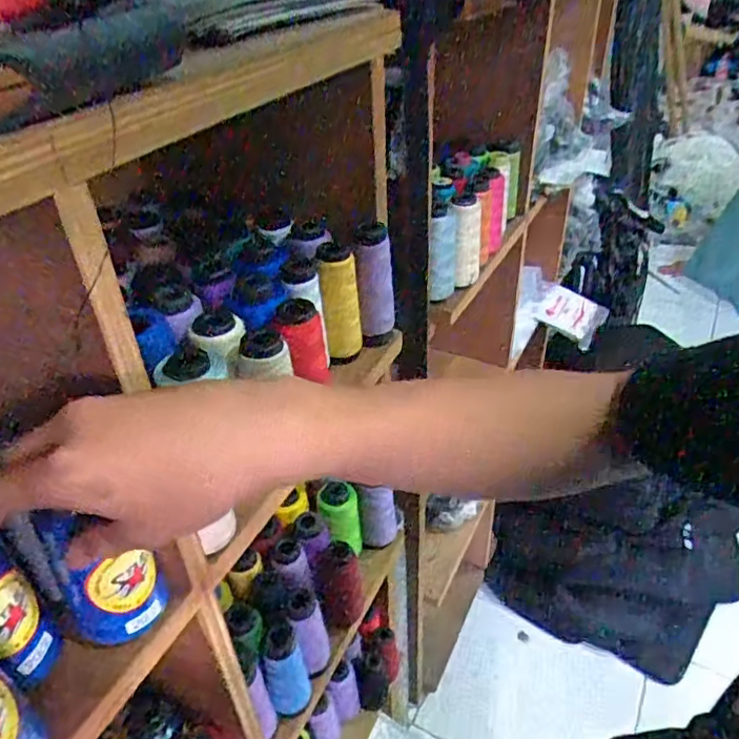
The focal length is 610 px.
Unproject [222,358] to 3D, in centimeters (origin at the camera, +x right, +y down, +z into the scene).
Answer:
(-10.1, -0.7, 41.8)

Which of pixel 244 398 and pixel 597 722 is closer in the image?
pixel 244 398

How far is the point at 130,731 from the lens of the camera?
0.520 m

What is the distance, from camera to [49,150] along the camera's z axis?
22.9cm

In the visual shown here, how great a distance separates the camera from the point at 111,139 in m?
0.251

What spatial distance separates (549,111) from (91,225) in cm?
93.0

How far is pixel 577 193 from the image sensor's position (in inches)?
55.12

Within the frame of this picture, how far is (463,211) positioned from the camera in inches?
28.62

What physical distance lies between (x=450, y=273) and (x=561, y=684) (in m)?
1.064

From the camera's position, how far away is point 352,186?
52.0cm

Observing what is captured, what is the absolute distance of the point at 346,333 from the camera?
57.3 centimetres

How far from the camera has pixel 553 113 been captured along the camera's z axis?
1031mm

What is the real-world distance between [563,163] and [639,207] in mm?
985

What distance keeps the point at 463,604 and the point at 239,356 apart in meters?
1.127

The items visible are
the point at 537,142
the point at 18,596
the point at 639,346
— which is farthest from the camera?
the point at 639,346

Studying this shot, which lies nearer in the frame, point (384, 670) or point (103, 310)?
point (103, 310)

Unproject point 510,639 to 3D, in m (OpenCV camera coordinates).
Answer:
(0.315, 0.605, 1.376)

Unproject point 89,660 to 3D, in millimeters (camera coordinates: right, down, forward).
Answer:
(-161, 168, 352)

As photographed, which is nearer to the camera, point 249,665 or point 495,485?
point 495,485

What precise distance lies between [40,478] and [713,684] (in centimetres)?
150.8

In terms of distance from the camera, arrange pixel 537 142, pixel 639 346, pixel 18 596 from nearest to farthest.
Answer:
1. pixel 18 596
2. pixel 537 142
3. pixel 639 346

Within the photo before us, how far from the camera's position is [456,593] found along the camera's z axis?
1.364m

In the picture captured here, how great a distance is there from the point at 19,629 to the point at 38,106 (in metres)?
0.261
